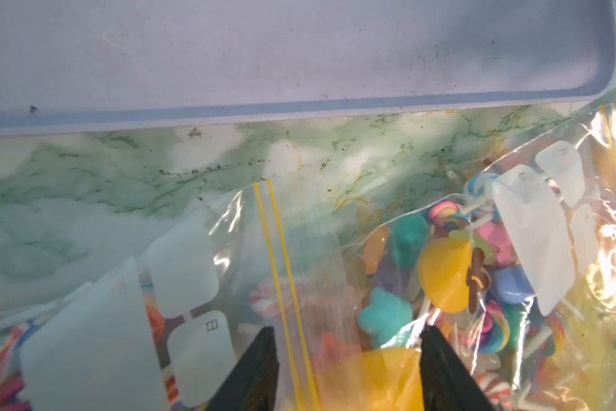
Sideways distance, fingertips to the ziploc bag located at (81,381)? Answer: left by 81 mm
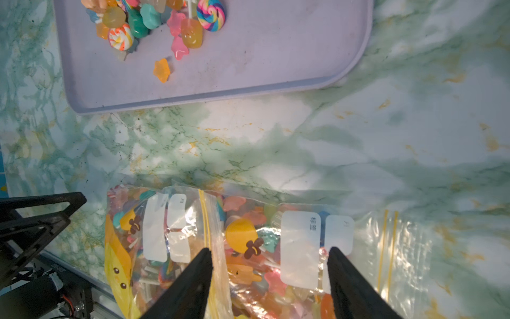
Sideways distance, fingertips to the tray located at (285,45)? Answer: right by 16 mm
